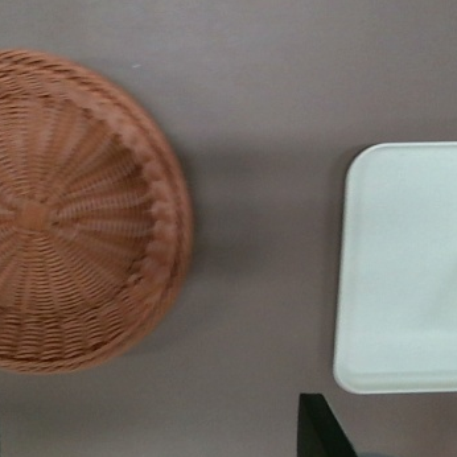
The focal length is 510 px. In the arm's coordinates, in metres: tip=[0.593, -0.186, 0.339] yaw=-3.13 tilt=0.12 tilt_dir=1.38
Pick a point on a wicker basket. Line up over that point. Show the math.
Wicker basket: at (25, 213)
Going straight down, the gripper lands at: (180, 206)
Error right in the image ≈ -0.149 m
Error up in the image ≈ -0.016 m
Image right, in the arm's axes = (cos(yaw), sin(yaw)) = (cos(-3.13), sin(-3.13)) = (-1.000, -0.012)
Image up, in the arm's axes = (-sin(yaw), cos(yaw)) = (0.012, -1.000)
Move = error right · image right + error up · image up = -0.149 · (-1.000, -0.012) + (-0.016) · (0.012, -1.000) = (0.149, 0.018) m
Goal = tip + move = (0.593, -0.186) + (0.149, 0.018) = (0.742, -0.168) m
Distance to move = √(0.149² + 0.018²) = 0.150 m
Lined up before the move (within 0.02 m)? 0.150 ≥ 0.02, so no
